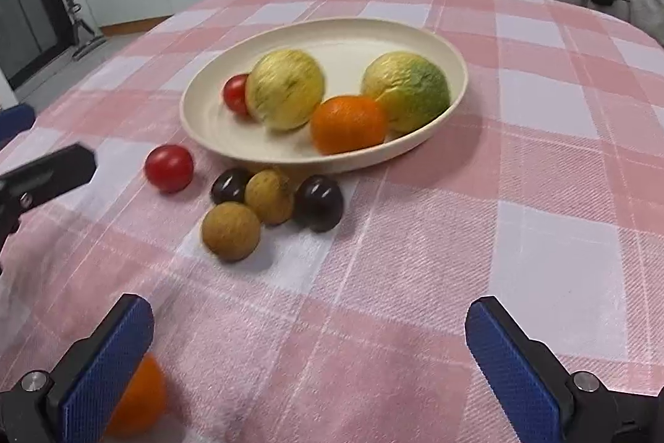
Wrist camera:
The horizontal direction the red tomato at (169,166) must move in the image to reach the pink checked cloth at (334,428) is right.
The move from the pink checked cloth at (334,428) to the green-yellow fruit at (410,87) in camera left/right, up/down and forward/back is 1.7 inches to the right, 5.6 inches up and 2.8 inches forward.
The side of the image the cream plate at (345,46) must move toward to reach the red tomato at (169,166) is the left.
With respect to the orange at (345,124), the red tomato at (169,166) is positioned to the left in the frame.
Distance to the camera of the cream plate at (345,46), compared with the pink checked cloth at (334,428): farther.
